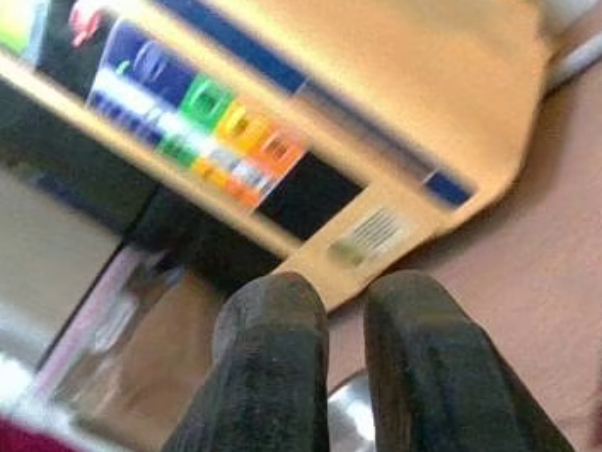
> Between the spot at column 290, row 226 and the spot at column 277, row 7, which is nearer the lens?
The spot at column 277, row 7
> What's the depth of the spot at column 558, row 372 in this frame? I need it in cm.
Roughly 22.5 centimetres
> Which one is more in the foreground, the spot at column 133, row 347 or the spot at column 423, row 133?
The spot at column 423, row 133
